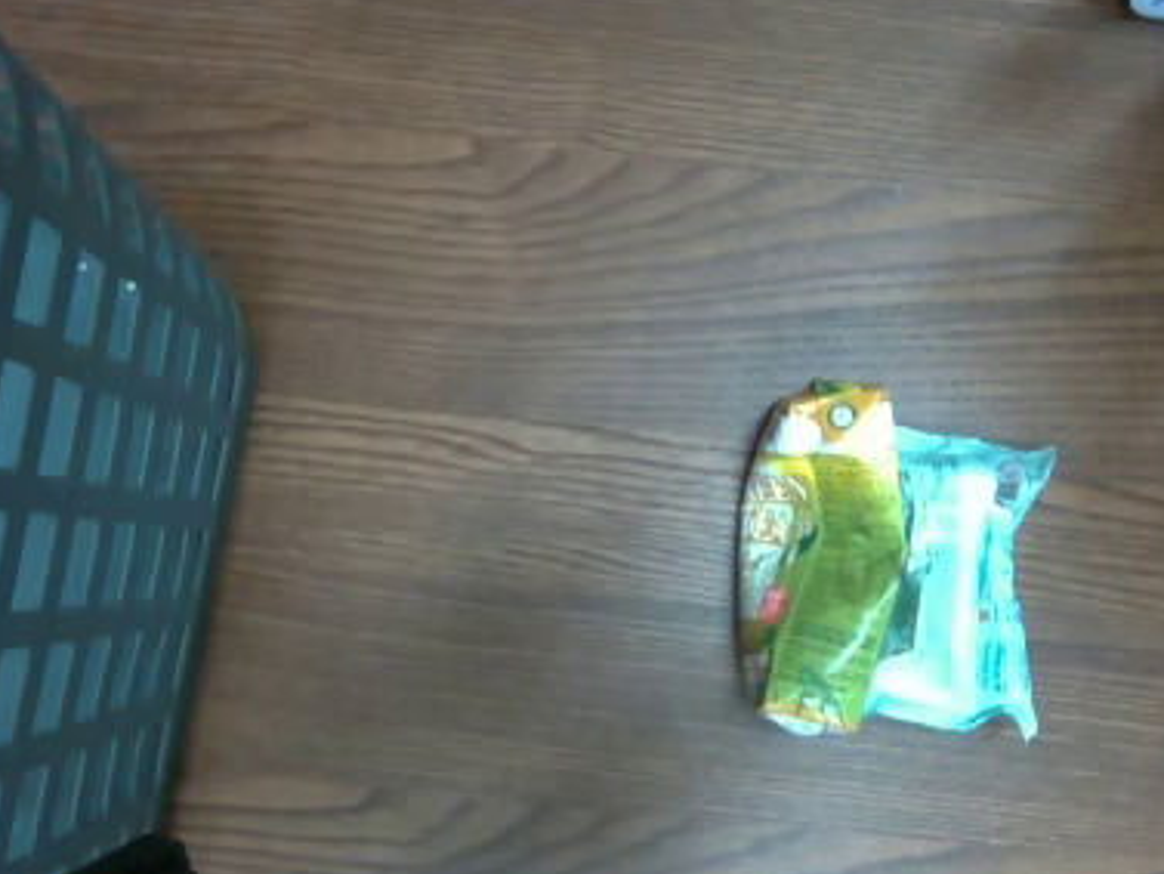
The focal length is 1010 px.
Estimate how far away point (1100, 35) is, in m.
0.450
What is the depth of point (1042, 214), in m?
0.446
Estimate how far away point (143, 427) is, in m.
0.321
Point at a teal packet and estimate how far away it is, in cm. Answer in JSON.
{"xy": [955, 674], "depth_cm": 40.1}
